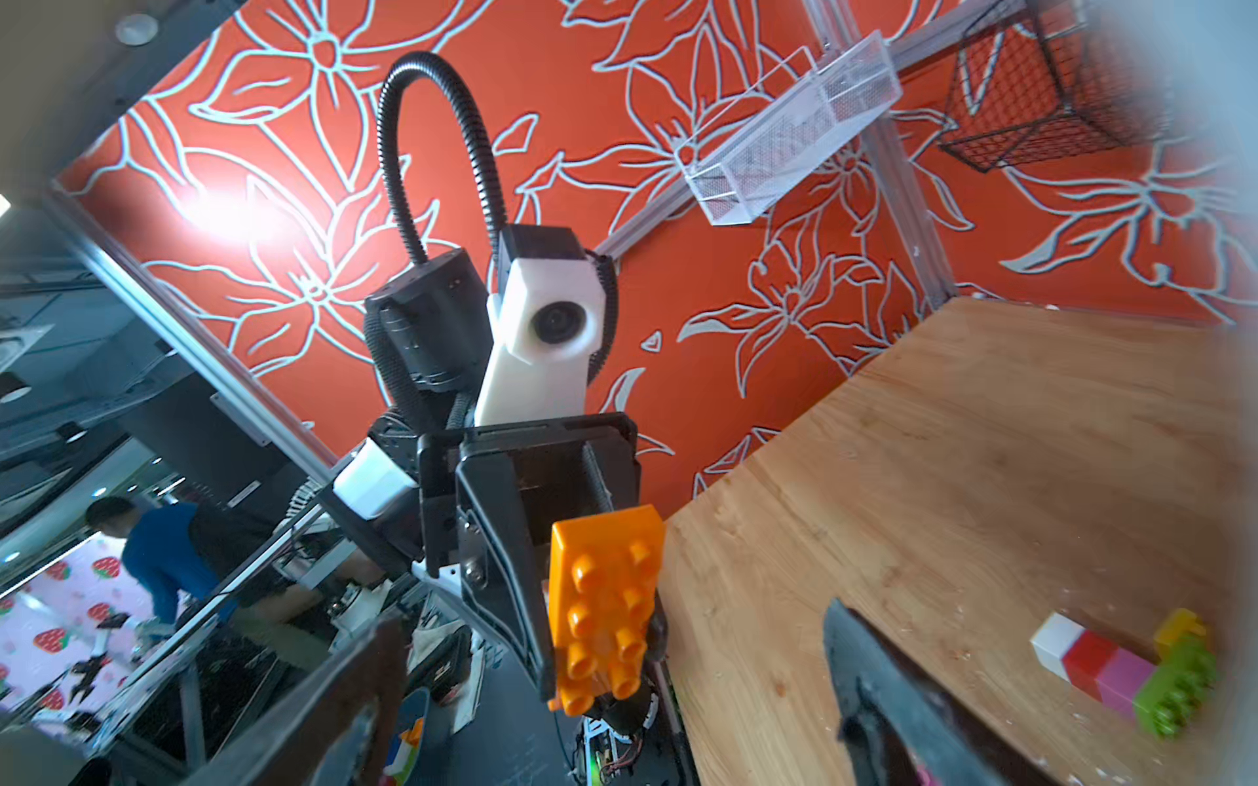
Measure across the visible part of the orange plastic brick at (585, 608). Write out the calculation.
True size ≈ 3.2 cm
Edges: (548, 607), (652, 612)
Size in pixels = √((652 - 548)² + (612 - 607)²) = 104 px
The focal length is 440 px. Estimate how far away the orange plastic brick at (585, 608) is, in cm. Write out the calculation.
Depth = focal length × true size / size in pixels = 440 × 3.2 / 104 = 13.5 cm
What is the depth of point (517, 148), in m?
0.660
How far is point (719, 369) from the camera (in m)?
0.806
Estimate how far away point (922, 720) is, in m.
0.066
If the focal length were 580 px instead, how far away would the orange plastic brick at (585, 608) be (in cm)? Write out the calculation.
Depth = focal length × true size / size in pixels = 580 × 3.2 / 104 = 17.8 cm
